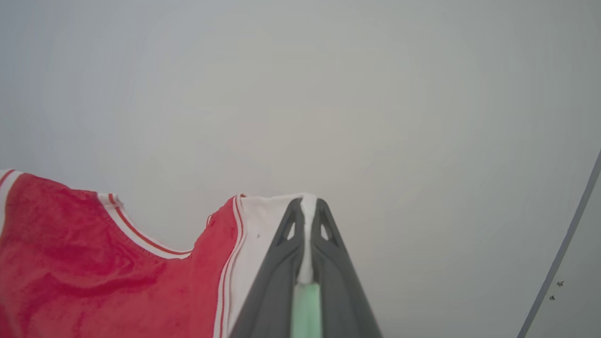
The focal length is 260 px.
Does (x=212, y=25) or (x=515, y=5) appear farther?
(x=212, y=25)

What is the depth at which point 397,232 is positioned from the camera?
0.386 meters

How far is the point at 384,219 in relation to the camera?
0.387 meters

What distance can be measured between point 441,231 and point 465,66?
0.741ft

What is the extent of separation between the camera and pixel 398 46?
0.336m

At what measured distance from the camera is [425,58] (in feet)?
1.087

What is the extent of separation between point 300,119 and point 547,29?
0.325 metres

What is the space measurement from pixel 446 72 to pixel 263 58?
25.3 cm

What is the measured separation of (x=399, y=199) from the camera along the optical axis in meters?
0.376

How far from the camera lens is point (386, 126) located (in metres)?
0.362

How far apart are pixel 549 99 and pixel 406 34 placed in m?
0.194

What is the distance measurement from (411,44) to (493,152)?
0.178 meters

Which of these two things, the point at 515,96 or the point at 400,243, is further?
the point at 400,243

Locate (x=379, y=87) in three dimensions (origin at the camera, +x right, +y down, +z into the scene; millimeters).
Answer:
(109, -113, 354)

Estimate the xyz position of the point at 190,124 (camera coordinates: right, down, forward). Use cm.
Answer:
(-18.5, -7.6, 44.1)

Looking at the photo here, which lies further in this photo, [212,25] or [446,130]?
[212,25]

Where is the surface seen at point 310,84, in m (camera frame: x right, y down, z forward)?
(0.015, -0.123, 0.378)

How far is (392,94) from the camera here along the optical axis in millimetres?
352

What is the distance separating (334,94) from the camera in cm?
37.3

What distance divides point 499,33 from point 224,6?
37.2 cm

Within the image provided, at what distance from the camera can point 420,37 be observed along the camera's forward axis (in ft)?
1.074
